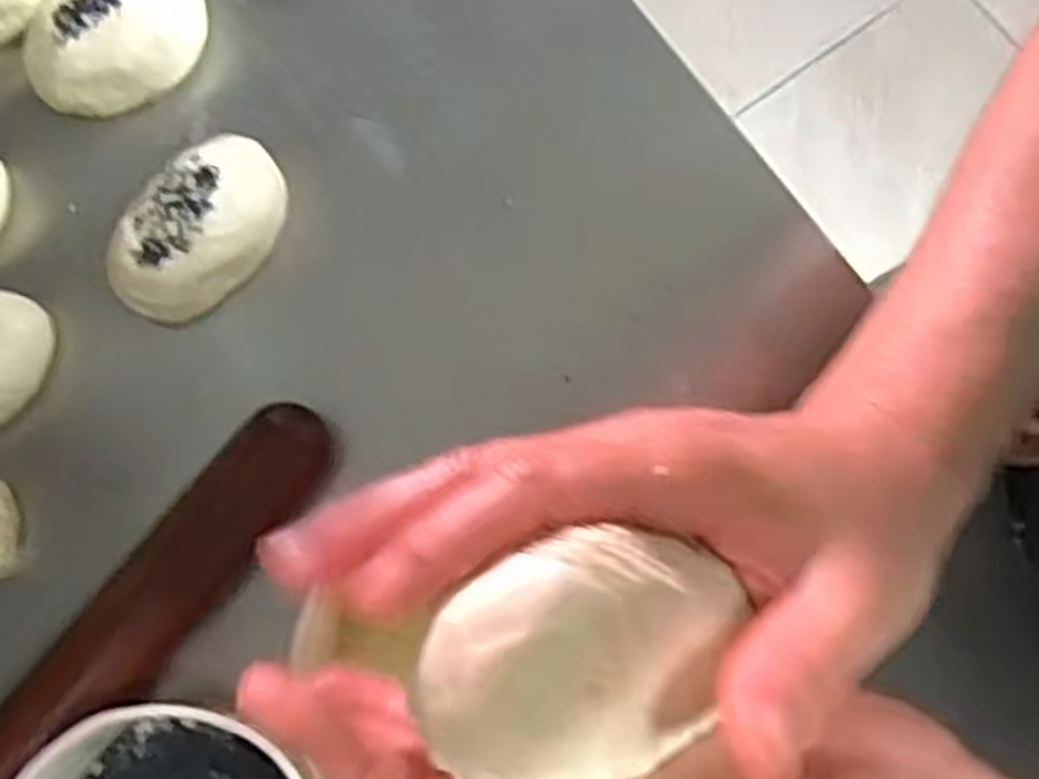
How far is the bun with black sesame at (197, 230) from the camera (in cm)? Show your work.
Endpoints: (272, 156), (123, 304)
Actual span ≈ 9.5 cm
Span in pixels = √((272 - 123)² + (304 - 156)²) = 210 px
Focal length ≈ 1070 px
Depth = focal length · actual span / span in pixels = 1070 · 9.5 / 210 = 48.4 cm
